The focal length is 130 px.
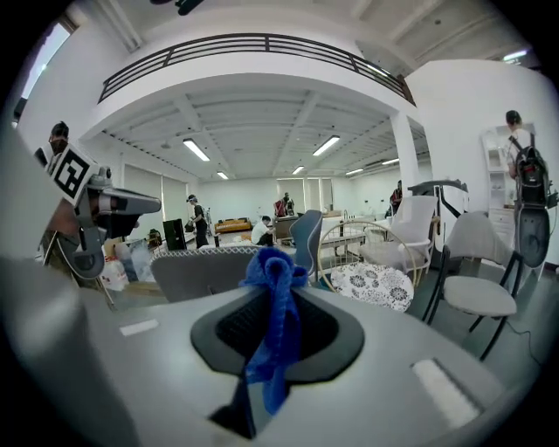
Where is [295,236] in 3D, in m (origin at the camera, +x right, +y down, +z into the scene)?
(0.114, 0.141, 1.092)

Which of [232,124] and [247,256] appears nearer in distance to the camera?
[247,256]

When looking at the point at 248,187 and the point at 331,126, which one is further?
the point at 248,187

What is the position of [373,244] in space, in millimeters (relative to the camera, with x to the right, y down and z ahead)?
(878, 247, 1108)

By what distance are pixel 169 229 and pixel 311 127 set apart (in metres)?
4.541

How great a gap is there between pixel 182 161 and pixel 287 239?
14.197 feet

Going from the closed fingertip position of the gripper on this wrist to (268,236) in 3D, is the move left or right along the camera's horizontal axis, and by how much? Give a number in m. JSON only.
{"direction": "left", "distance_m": 0.340}

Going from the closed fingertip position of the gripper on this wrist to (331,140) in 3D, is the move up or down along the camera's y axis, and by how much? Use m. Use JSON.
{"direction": "up", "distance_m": 1.827}

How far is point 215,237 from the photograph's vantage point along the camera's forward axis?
3.726ft

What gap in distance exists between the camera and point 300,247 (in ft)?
3.270

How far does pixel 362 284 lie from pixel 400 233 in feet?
2.613

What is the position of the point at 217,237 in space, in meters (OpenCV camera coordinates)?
(-0.602, 0.173, 1.142)

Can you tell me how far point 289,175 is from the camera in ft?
16.984

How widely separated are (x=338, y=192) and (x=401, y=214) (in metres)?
4.600

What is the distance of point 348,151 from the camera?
3781mm

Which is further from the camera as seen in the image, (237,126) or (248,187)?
(248,187)

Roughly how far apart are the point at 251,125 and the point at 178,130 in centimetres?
153.1

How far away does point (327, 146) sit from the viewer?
2.908 meters

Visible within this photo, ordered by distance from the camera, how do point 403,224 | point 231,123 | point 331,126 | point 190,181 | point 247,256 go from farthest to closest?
point 190,181 → point 331,126 → point 231,123 → point 403,224 → point 247,256

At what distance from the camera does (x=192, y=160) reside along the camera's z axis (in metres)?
3.630

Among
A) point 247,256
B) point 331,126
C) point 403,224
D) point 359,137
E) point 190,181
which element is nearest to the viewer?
point 247,256

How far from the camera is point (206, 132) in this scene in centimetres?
207.3

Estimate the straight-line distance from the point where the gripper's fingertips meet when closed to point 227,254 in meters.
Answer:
0.148

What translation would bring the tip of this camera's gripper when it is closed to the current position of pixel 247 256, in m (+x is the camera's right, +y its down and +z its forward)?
(-0.054, 0.013, 0.118)

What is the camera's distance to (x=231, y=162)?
14.210 ft

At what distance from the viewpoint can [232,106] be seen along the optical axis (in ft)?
5.628

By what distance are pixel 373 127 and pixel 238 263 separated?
382.2 centimetres
